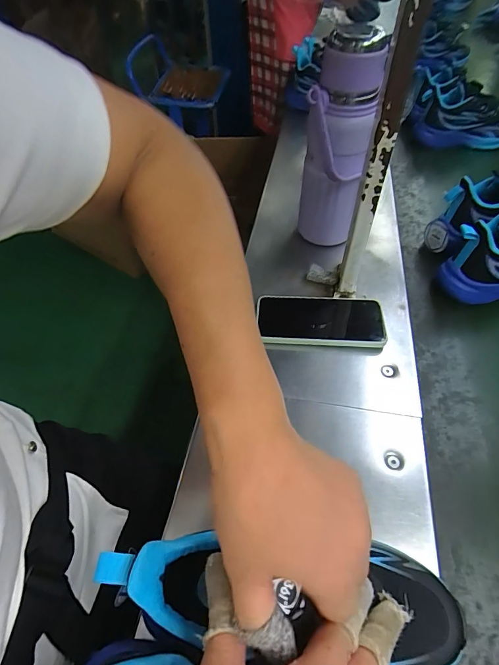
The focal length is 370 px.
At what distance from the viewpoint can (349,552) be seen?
0.174 meters

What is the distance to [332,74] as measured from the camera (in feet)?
1.503

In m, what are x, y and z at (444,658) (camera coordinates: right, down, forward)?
(0.127, 0.213, 0.241)

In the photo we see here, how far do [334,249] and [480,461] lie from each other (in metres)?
0.349

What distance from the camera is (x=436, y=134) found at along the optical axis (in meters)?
0.807

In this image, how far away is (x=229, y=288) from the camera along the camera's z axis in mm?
204

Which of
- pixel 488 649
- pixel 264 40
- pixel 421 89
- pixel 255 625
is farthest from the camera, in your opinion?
pixel 264 40

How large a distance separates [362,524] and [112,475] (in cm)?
28.1

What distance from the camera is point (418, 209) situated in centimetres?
67.9

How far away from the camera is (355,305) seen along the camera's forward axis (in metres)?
0.495

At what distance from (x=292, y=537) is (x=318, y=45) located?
106.4 cm

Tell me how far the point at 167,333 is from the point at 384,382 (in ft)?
4.079

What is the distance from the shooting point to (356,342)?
0.451m

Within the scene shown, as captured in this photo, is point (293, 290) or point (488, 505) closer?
point (488, 505)

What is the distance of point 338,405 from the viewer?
0.411 m

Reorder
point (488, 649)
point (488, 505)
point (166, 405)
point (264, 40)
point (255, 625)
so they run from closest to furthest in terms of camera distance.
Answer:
point (255, 625), point (488, 649), point (488, 505), point (264, 40), point (166, 405)

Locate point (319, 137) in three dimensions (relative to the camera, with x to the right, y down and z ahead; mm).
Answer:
(90, -251, 474)

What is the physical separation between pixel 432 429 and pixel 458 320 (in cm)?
19.1

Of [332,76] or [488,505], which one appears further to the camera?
[332,76]

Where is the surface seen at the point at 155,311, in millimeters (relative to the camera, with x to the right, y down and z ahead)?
(-397, -88, 1560)

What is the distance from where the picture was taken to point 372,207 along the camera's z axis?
0.415 m

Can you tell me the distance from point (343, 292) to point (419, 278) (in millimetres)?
152

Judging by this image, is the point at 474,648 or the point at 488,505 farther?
the point at 488,505
